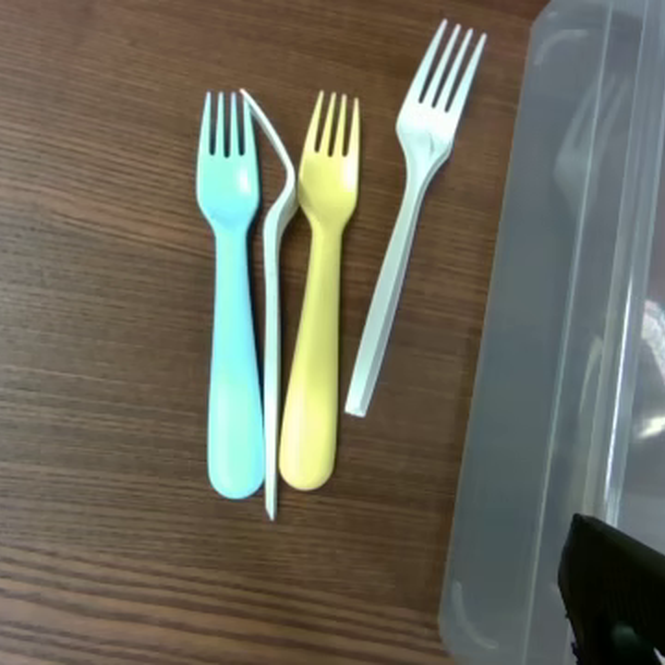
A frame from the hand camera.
If x runs from the photo's left edge rightward, is the thin white fork @ (431, 111)'s x minus the blue fork @ (229, 174)'s x negative?
A) yes
B) no
B)
Scanning the image left to right, which of the blue fork @ (229, 174) or the thin white fork @ (431, 111) would the arm reach last?
A) the thin white fork
B) the blue fork
A)
